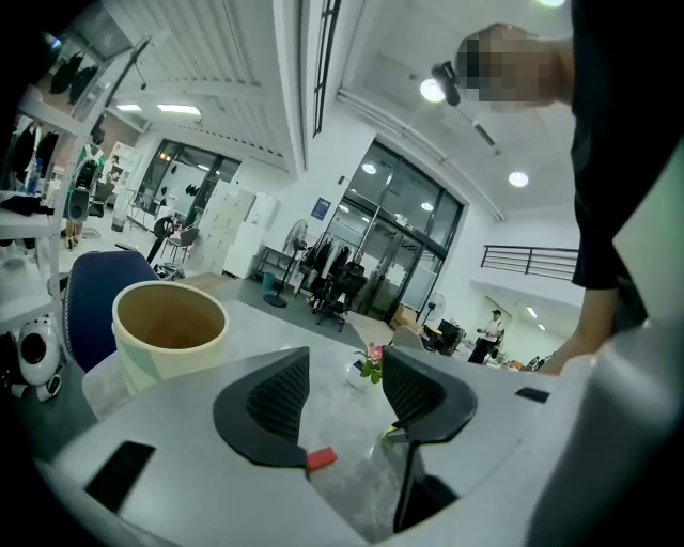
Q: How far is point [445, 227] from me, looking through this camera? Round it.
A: 452cm
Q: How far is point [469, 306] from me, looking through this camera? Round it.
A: 459cm
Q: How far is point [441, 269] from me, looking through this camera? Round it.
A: 447cm
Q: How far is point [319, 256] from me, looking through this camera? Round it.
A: 350cm
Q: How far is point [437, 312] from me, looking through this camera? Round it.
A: 401cm
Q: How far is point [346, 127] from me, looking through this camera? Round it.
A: 323cm
